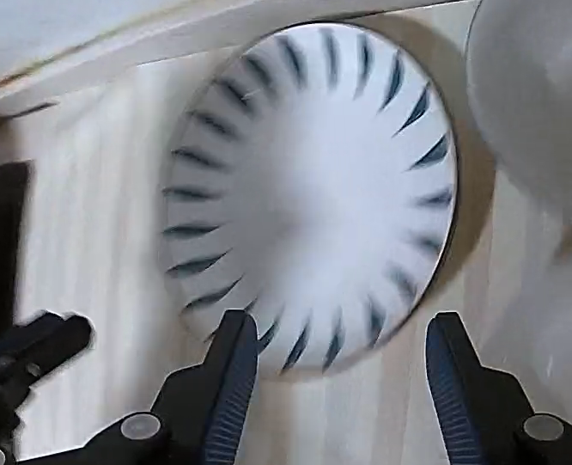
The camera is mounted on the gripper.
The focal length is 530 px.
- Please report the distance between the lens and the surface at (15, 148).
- Looks like 52.2 centimetres.
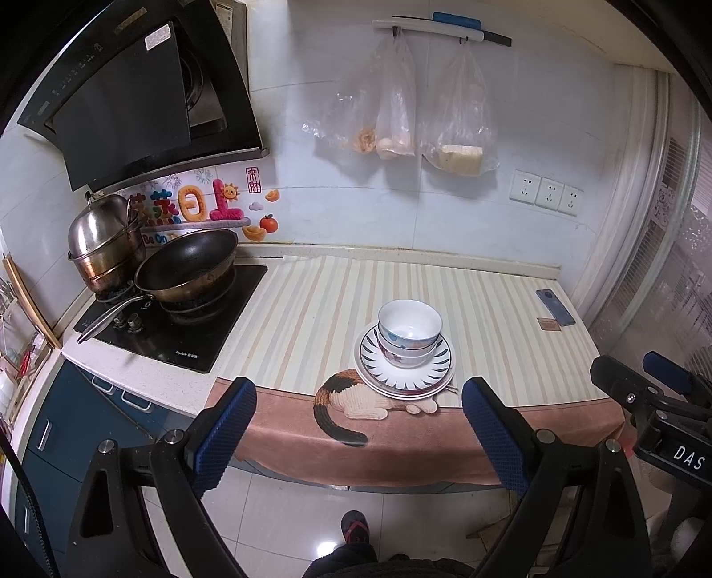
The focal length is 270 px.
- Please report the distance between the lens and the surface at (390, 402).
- Looks like 48.0 centimetres.
